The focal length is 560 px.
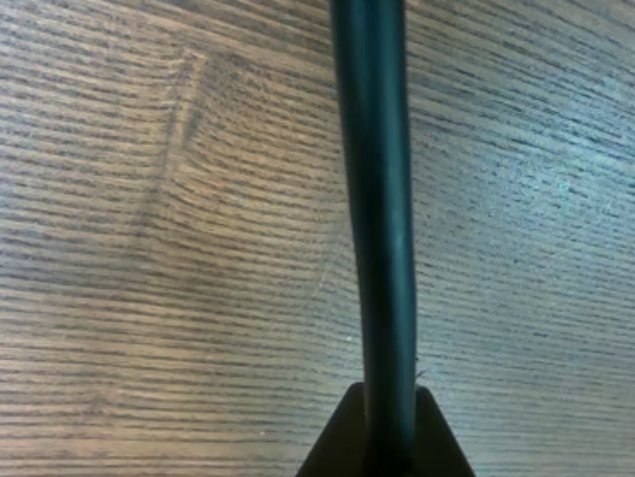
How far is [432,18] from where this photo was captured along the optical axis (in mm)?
98

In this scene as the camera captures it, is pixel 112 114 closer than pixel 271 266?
Yes

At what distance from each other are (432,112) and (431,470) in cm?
6.8

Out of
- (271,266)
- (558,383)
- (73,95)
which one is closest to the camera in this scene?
(73,95)

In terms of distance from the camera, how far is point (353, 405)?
84 mm

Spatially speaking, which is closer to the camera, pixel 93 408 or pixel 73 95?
pixel 73 95

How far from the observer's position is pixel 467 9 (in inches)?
3.86

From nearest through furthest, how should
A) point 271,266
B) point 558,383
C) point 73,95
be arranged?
point 73,95
point 271,266
point 558,383

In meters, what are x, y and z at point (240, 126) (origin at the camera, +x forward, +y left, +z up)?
(0.101, 0.013, 0.020)

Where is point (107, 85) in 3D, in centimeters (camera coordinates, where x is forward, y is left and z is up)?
(9.3, 3.3, 2.5)

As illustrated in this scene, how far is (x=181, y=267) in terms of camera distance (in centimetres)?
11.3

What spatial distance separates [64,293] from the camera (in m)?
0.110

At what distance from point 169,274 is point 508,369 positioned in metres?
0.093

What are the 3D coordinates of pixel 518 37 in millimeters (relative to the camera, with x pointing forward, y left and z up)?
(102, -39, 39)

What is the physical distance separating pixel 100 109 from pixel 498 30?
0.072 m

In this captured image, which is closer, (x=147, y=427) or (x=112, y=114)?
(x=112, y=114)

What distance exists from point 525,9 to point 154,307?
0.303ft

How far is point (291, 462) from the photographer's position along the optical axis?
148mm

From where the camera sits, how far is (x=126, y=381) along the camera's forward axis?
12.4 cm

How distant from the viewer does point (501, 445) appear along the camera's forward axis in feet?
0.544

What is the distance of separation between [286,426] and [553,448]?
0.092m

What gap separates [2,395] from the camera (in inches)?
4.67
